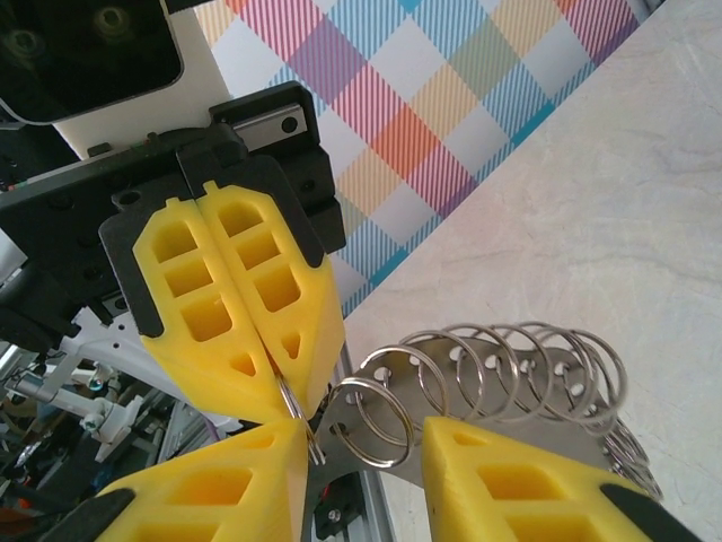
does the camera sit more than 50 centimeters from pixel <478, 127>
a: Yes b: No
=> a
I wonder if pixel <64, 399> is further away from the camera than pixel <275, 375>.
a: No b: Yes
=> b
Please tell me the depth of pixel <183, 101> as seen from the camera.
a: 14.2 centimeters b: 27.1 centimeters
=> a
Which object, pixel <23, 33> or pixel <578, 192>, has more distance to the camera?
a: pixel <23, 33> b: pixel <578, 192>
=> b
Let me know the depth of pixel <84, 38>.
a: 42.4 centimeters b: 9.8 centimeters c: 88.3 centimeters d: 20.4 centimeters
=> b
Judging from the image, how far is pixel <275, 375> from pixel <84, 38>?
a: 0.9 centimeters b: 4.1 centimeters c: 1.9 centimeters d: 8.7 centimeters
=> d
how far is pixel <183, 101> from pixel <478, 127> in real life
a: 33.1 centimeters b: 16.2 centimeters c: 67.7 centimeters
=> c
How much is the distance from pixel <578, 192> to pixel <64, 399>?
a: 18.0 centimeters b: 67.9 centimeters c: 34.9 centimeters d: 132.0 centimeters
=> d
